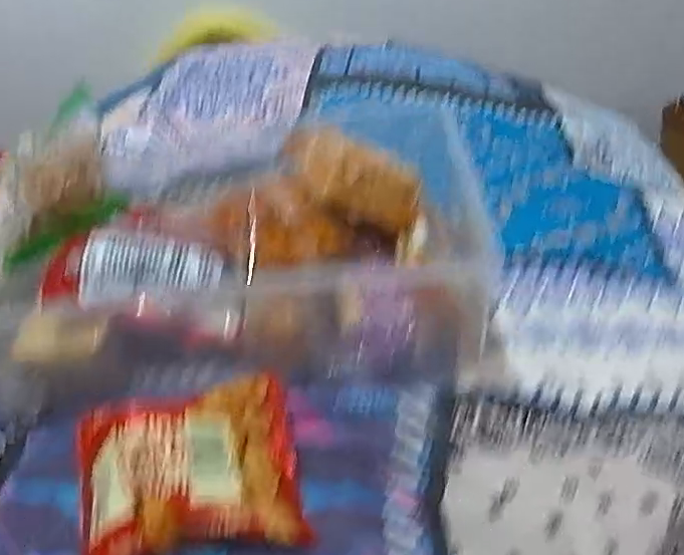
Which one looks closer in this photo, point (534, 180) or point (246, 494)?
point (246, 494)

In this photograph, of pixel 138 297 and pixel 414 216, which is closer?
pixel 138 297

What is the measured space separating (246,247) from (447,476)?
0.135m

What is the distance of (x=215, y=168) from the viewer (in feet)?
1.565

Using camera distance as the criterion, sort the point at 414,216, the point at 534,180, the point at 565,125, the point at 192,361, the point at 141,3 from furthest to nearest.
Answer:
the point at 141,3
the point at 565,125
the point at 534,180
the point at 414,216
the point at 192,361

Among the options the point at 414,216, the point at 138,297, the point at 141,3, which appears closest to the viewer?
the point at 138,297

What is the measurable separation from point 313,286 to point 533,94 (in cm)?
45.9

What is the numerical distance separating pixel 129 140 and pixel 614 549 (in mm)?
484

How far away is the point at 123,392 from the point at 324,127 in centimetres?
18.8

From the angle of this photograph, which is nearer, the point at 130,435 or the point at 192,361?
the point at 130,435

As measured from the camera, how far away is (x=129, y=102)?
0.610 m

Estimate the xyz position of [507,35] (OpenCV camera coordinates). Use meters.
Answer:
(0.396, -0.577, 1.343)

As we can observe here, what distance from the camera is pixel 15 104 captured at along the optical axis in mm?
1440

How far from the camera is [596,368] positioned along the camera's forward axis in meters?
0.276

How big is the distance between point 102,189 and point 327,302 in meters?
0.144

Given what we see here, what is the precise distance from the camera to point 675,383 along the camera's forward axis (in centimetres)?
26.1

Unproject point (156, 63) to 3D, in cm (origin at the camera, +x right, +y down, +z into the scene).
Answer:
(-41.8, -53.7, 140.4)

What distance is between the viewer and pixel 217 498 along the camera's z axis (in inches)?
7.91

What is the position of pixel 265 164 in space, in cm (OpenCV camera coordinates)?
(-5.5, -8.8, 46.9)

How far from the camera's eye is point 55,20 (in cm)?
132.1

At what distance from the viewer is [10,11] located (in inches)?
51.01

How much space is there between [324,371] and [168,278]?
9.0cm

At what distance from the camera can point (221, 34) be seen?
1.367 m
